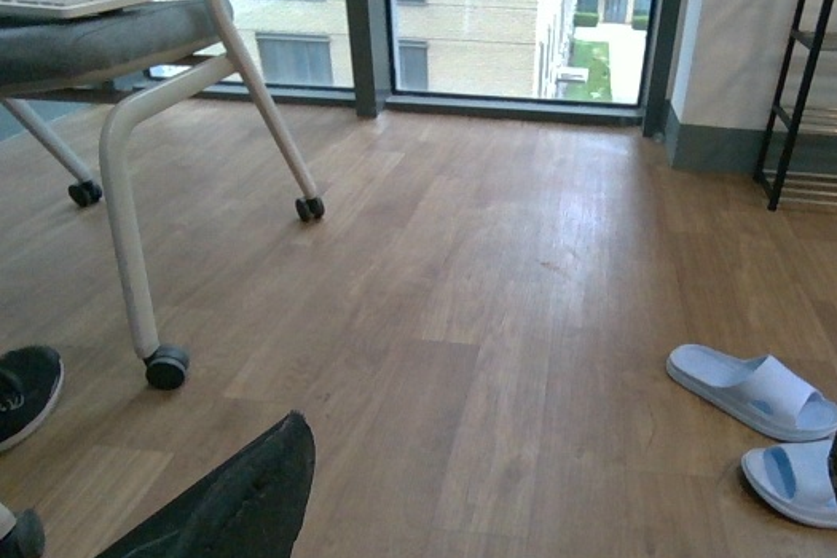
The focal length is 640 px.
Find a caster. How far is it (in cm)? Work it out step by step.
Position in the image: (168, 364)
Endpoints: (166, 345), (166, 389)
Span in pixels = 389 - 345 = 44 px
Real span ≈ 5.8 cm
Depth = focal length · real span / span in pixels = 640 · 5.8 / 44 = 84.4 cm
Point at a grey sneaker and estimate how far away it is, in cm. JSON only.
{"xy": [34, 369], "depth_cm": 82.2}
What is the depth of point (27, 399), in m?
0.778
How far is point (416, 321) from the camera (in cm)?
97.3
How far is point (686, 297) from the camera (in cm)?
104.6
